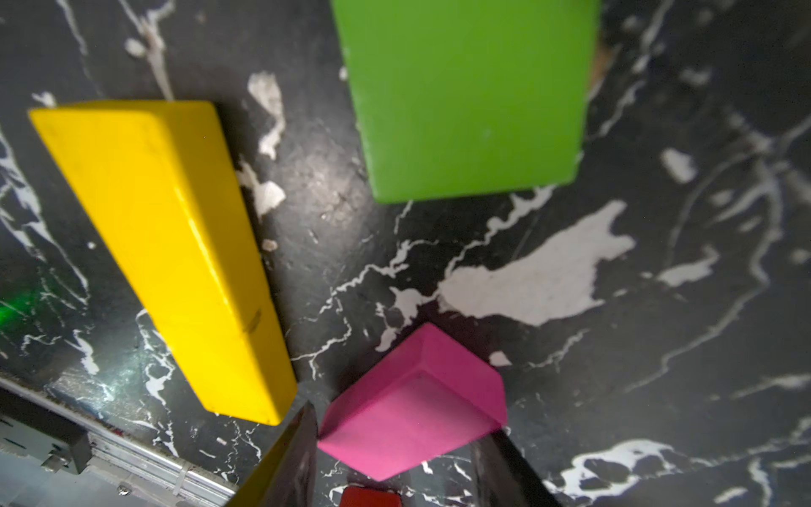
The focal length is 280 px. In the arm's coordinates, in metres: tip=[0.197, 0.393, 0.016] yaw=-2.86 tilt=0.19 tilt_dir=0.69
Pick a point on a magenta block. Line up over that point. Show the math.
Magenta block: pixel (426, 402)
Going straight down, the gripper lands at: (395, 418)
Offset right in the picture ≈ 0.009 m
Offset up in the picture ≈ 0.025 m
Picture right, in the arm's axes = (cos(yaw), sin(yaw)) = (cos(-2.86), sin(-2.86)) = (-0.961, -0.278)
Picture up, in the arm's axes = (-sin(yaw), cos(yaw)) = (0.278, -0.961)
Move = offset right × picture right + offset up × picture up = 0.009 × (-0.961, -0.278) + 0.025 × (0.278, -0.961) = (-0.002, -0.027) m
New position = tip + move = (0.197, 0.393) + (-0.002, -0.027) = (0.195, 0.366) m
Length of the move = √((-0.002)² + (-0.027)²) = 0.027 m
Lined up before moving (within 0.02 m)? 0.027 ≥ 0.02, so no
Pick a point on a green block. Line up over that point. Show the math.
Green block: pixel (469, 74)
Going straight down, the gripper lands at: (395, 418)
Offset right in the picture ≈ 0.011 m
Offset up in the picture ≈ 0.092 m
Picture right, in the arm's axes = (cos(yaw), sin(yaw)) = (cos(-2.86), sin(-2.86)) = (-0.961, -0.278)
Picture up, in the arm's axes = (-sin(yaw), cos(yaw)) = (0.278, -0.961)
Move = offset right × picture right + offset up × picture up = 0.011 × (-0.961, -0.278) + 0.092 × (0.278, -0.961) = (0.015, -0.091) m
New position = tip + move = (0.197, 0.393) + (0.015, -0.091) = (0.212, 0.302) m
Length of the move = √(0.015² + (-0.091)²) = 0.092 m
Lined up before moving (within 0.02 m)? 0.092 ≥ 0.02, so no
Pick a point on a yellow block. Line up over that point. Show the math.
Yellow block: pixel (142, 159)
Going straight down, the gripper lands at: (395, 418)
Offset right in the picture ≈ -0.046 m
Offset up in the picture ≈ 0.079 m
Picture right, in the arm's axes = (cos(yaw), sin(yaw)) = (cos(-2.86), sin(-2.86)) = (-0.961, -0.278)
Picture up, in the arm's axes = (-sin(yaw), cos(yaw)) = (0.278, -0.961)
Move = offset right × picture right + offset up × picture up = -0.046 × (-0.961, -0.278) + 0.079 × (0.278, -0.961) = (0.066, -0.063) m
New position = tip + move = (0.197, 0.393) + (0.066, -0.063) = (0.263, 0.330) m
Length of the move = √(0.066² + (-0.063)²) = 0.091 m
Lined up before moving (within 0.02 m)? 0.091 ≥ 0.02, so no
